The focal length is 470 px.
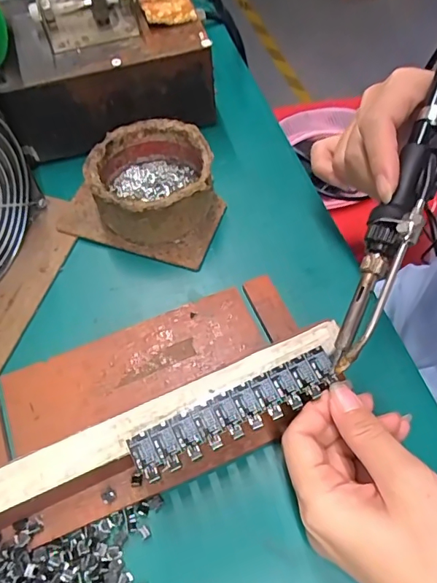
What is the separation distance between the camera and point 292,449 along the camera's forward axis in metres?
0.220

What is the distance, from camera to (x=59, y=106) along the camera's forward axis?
339 mm

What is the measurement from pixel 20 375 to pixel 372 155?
236mm

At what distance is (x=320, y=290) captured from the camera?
1.014ft

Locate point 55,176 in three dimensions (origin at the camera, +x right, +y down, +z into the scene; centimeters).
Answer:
(-13.3, -9.3, 38.8)

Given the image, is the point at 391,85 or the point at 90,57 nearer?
the point at 391,85

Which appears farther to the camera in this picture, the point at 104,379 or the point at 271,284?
the point at 271,284

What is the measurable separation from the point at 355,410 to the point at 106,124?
0.910 feet

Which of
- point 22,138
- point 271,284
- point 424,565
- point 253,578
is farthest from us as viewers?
point 22,138

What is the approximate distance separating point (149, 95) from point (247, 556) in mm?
310

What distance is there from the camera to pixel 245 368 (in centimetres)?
24.2

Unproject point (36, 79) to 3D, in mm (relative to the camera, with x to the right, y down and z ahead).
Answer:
(-121, -141, 319)

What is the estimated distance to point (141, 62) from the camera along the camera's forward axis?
12.99 inches

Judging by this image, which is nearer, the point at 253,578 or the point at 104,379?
the point at 253,578

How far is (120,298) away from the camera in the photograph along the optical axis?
31.3 cm

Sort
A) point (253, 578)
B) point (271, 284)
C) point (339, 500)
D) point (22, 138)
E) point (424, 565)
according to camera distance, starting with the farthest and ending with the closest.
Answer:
point (22, 138)
point (271, 284)
point (253, 578)
point (339, 500)
point (424, 565)

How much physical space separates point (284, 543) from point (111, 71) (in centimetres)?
31.4

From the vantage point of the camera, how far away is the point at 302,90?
172.0 centimetres

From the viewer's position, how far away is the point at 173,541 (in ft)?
0.771

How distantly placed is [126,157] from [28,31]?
109 mm

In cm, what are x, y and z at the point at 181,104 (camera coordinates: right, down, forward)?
(-2.9, -14.3, 36.8)

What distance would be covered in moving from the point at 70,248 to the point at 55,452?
0.508ft

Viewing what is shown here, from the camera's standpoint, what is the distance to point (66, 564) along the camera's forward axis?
0.225 m
